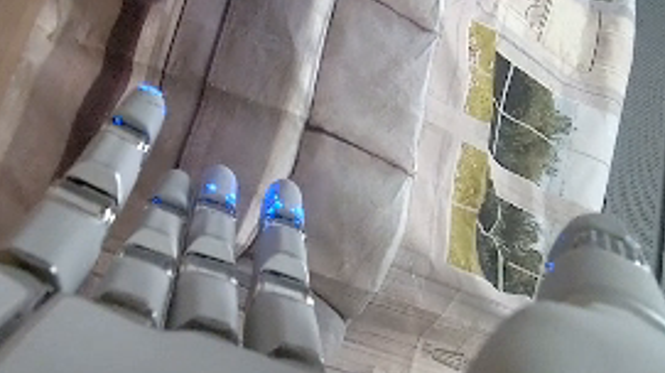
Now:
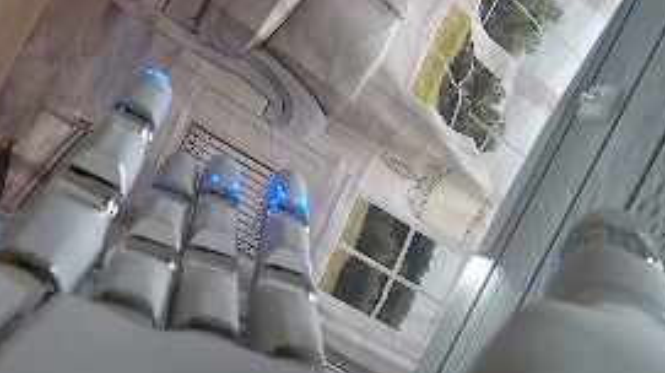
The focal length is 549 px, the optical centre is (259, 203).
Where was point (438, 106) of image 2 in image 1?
[481, 270]
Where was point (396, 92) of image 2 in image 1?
[430, 268]
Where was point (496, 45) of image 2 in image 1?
[514, 175]
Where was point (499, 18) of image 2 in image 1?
[507, 144]
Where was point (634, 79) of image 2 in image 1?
hidden
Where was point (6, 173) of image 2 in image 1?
out of view
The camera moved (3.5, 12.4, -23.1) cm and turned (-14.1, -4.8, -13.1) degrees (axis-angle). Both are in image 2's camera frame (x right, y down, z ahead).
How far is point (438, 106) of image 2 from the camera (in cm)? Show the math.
In image 1: (481, 270)
Lens distortion: small, but non-square pixels can throw off triangulation
Estimated depth ≈ 89.0 cm
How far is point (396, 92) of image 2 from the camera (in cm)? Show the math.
In image 1: (430, 268)
Lens distortion: small, but non-square pixels can throw off triangulation
Estimated depth ≈ 85.7 cm
